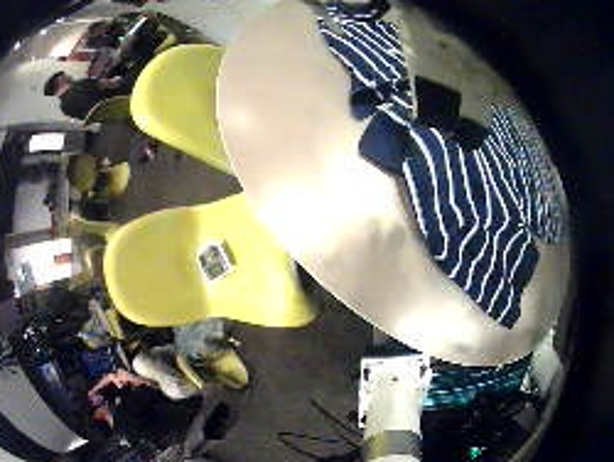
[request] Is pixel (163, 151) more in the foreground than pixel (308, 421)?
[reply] Nope
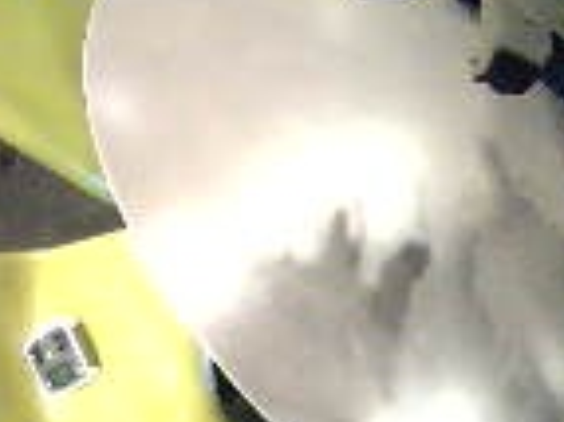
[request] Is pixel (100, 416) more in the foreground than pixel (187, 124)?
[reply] Nope
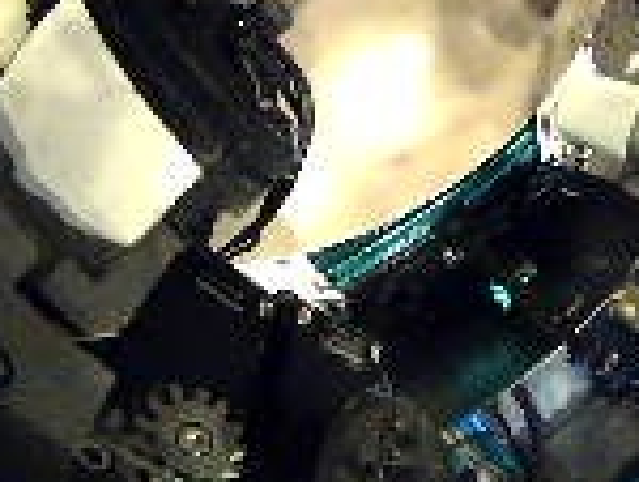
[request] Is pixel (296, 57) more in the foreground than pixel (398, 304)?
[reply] Yep
